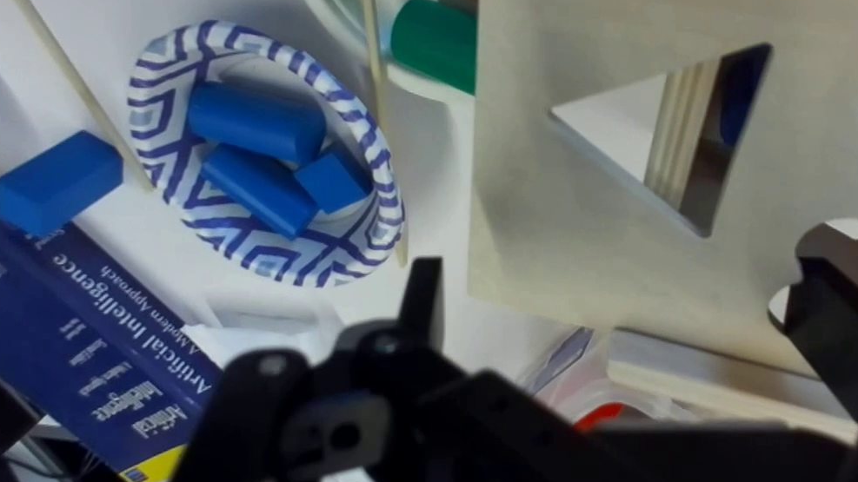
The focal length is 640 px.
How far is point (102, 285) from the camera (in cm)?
45.2
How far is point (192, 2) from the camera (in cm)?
31.6
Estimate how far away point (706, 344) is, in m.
0.18
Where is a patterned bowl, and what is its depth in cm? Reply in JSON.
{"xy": [342, 247], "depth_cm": 34.8}
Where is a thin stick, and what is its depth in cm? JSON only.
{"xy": [60, 56], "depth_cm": 36.4}
